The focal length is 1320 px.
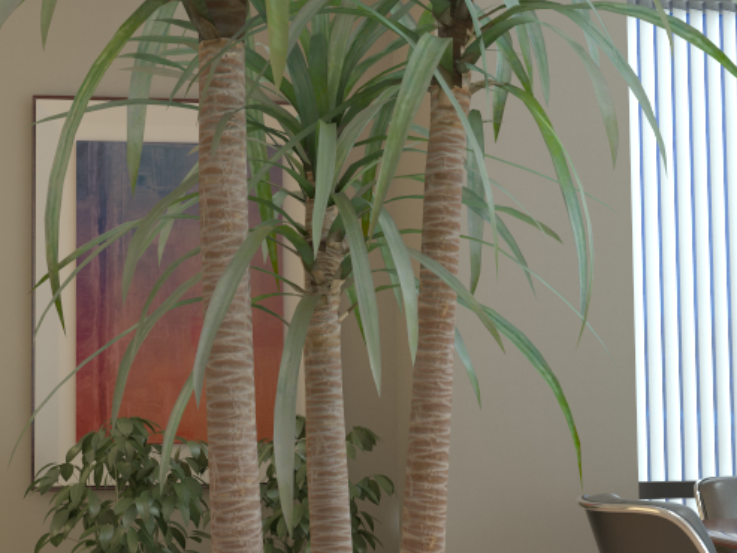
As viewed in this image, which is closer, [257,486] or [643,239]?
[257,486]

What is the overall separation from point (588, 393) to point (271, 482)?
132cm

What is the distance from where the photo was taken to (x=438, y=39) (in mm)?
1172

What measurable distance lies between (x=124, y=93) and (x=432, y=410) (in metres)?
4.94

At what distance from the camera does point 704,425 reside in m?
6.04

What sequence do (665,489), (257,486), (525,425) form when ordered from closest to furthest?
1. (257,486)
2. (525,425)
3. (665,489)

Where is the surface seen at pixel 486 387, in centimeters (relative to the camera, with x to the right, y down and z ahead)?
(46, 44, 513)

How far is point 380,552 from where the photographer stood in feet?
19.4

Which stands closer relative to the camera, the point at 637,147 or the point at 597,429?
the point at 597,429

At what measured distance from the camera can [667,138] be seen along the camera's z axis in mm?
6181

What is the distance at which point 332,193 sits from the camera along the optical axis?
4.44 feet

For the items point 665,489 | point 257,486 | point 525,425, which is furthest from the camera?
point 665,489

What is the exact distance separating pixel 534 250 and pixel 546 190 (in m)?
0.24

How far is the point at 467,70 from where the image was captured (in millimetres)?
1294

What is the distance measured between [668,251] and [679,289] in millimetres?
186

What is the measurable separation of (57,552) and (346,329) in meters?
1.61

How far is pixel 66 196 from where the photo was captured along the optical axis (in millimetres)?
5859

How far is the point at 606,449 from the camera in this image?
517cm

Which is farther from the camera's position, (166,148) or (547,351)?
(166,148)

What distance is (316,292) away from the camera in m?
1.38

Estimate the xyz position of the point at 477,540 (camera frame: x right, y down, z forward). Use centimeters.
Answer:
(42, 102, 505)

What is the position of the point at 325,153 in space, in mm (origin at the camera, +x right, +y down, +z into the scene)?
(-39, -110, 1194)

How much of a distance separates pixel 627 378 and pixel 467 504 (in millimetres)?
815
